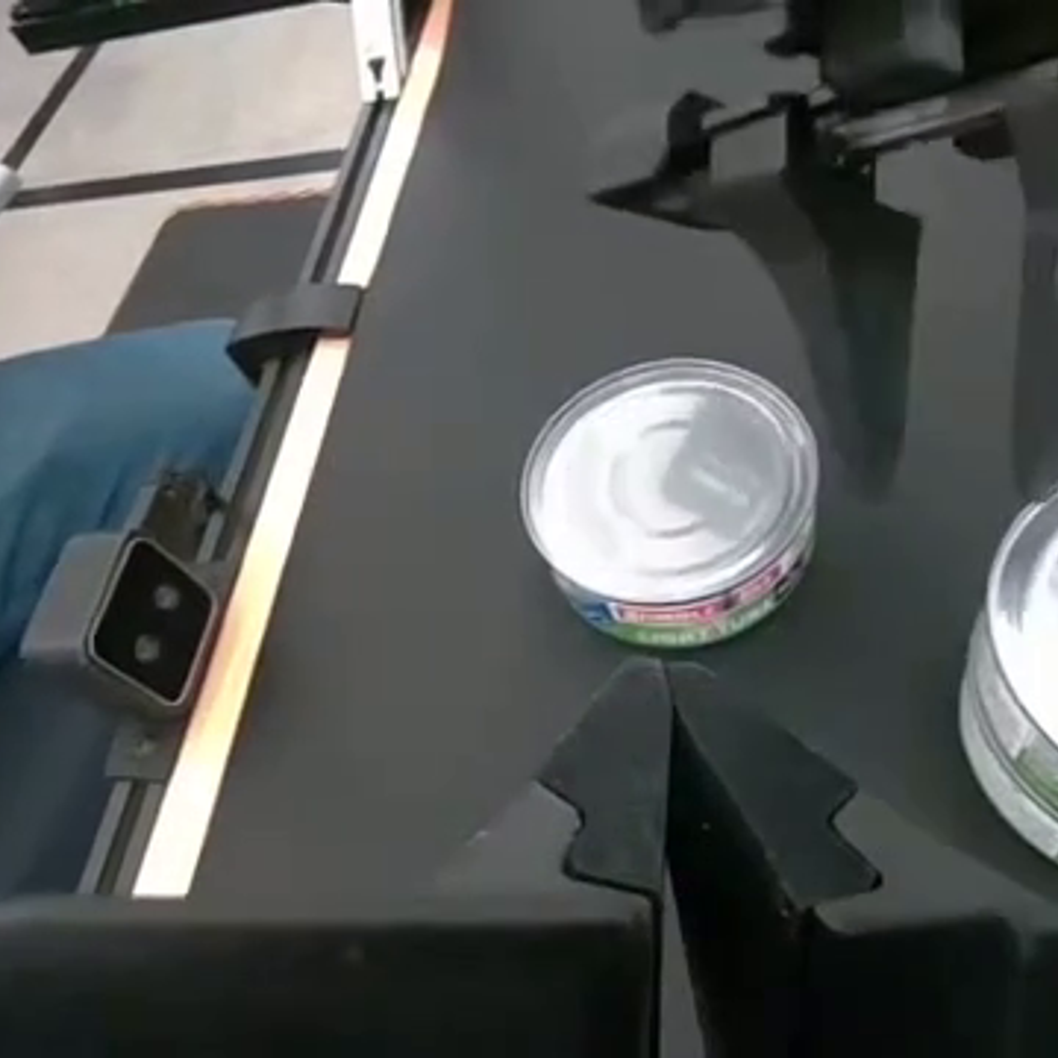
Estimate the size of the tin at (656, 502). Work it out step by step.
Physical span: about 8.4 cm
Edge pixels: (521, 502), (815, 502)
Span in pixels = 815 - 521 = 294 px
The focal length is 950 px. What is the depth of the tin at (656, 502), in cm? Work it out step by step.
Depth = focal length * physical span / span in pixels = 950 * 8.4 / 294 = 27.1 cm
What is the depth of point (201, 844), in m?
0.28
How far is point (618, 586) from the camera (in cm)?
26.1
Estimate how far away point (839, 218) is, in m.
0.21
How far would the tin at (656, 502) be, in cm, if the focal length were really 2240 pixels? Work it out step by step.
Depth = focal length * physical span / span in pixels = 2240 * 8.4 / 294 = 64.0 cm
